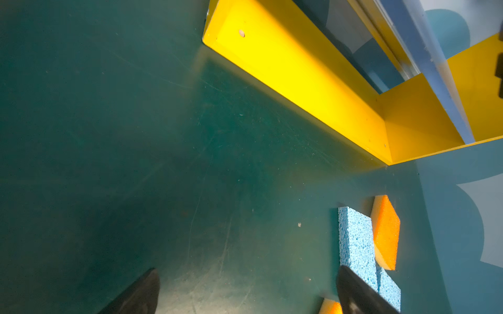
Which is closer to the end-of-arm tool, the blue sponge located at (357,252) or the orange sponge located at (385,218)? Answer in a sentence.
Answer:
The answer is the blue sponge.
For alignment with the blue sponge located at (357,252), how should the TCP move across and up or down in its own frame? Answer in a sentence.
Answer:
The alignment correction needed for the blue sponge located at (357,252) in the tool frame is 0.164 m right and 0.127 m down.
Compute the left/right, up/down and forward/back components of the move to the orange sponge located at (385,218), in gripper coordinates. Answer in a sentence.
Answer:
Shift 0.259 m right, 0.130 m down and 0.192 m forward.
